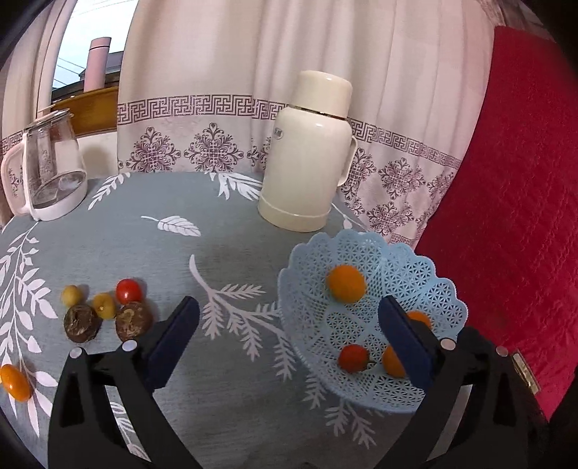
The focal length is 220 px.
measured distance the point at [238, 51] to the blue basket @ [365, 253]: 479 millimetres
the blue basket @ [365, 253] distance from lens: 272 millimetres
greater camera distance (the point at [169, 346], the point at [324, 96]): The point at [324, 96]
camera depth of the point at [238, 51]: 352 millimetres
the point at [299, 412] camera depth: 136 millimetres
the point at [284, 265] camera range: 277 millimetres
distance from camera to the point at [290, 144]: 292 millimetres
the point at [267, 55] depth: 385 millimetres
